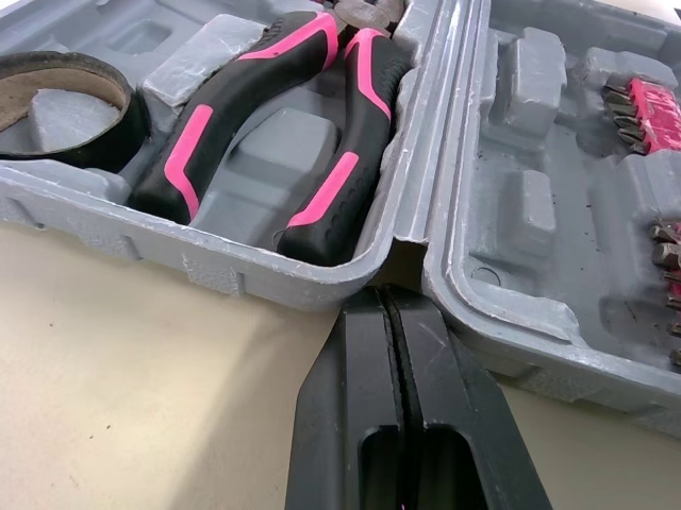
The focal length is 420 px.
> In terms of distance to the camera, which is greater: the point at (x=496, y=218) or the point at (x=276, y=446)? Tell me briefly.
The point at (x=496, y=218) is deeper.
> Okay, the point at (x=122, y=134) versus the point at (x=394, y=15): which one's closer to the camera? Tell me briefly.
The point at (x=122, y=134) is closer to the camera.
> what is distance of the point at (x=548, y=237) to the camera
Tell me briefly.
Estimated at 10.5 centimetres.
> From where this photo was taken, how far away is the point at (x=584, y=364)? Tell me briefly.
Approximately 7.5 centimetres.
